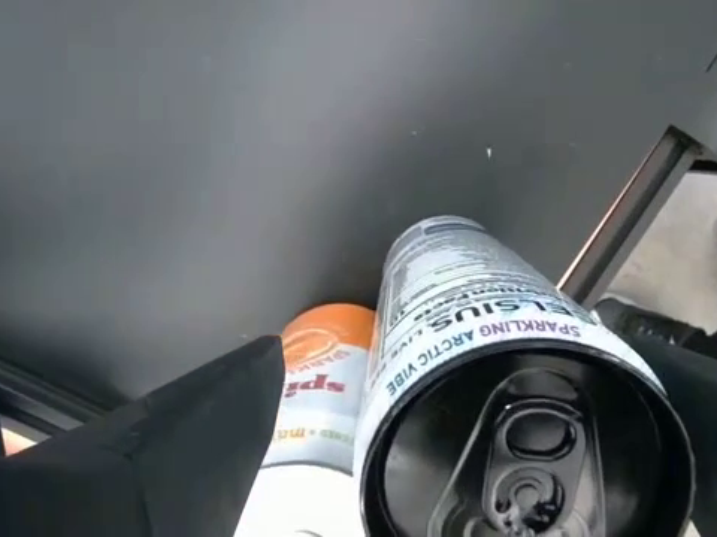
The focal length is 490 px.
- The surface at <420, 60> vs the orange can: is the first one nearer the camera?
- No.
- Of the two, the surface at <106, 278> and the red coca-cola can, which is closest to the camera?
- Not in view.
